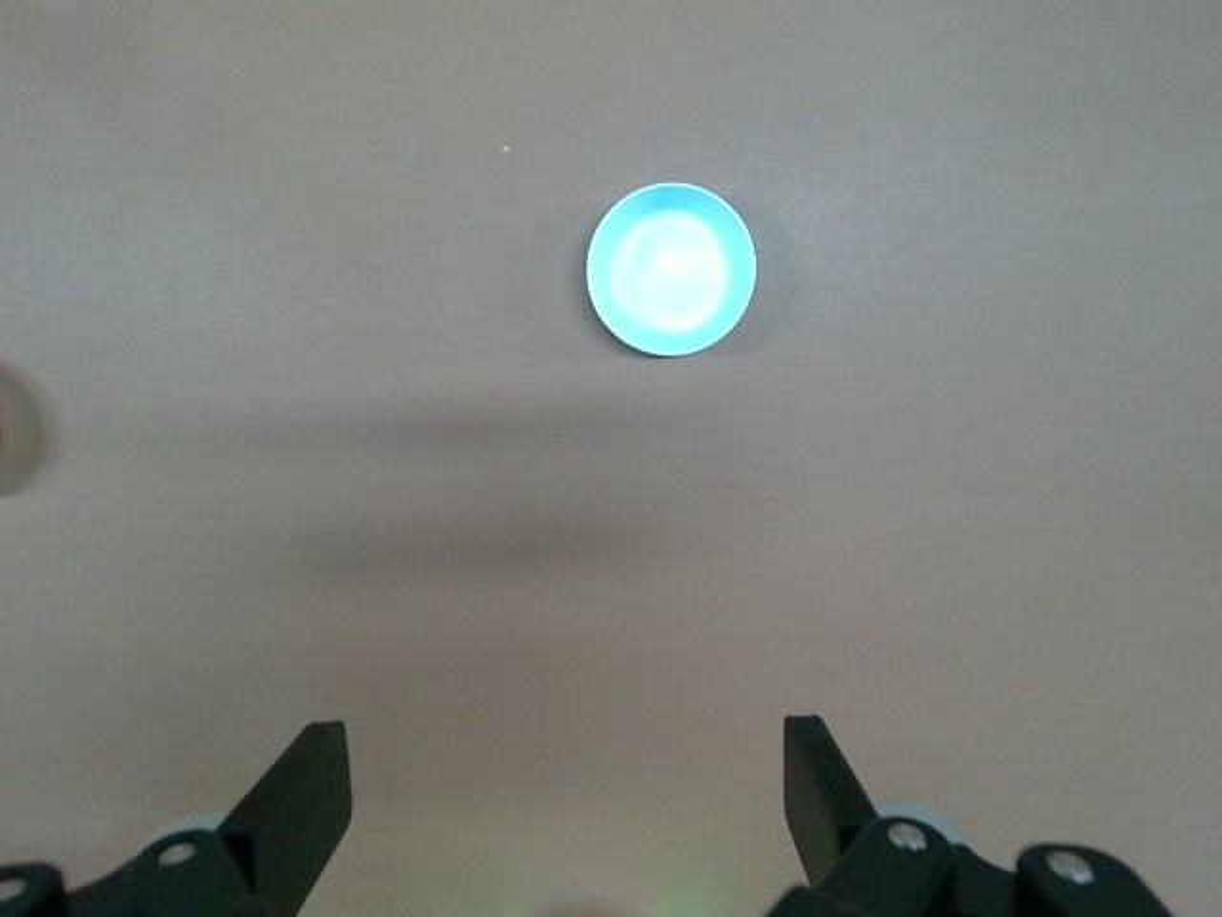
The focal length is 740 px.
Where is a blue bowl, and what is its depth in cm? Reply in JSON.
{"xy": [673, 253], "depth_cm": 56.0}
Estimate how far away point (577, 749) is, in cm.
64.1
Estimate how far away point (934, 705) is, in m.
0.622
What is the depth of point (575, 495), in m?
0.603
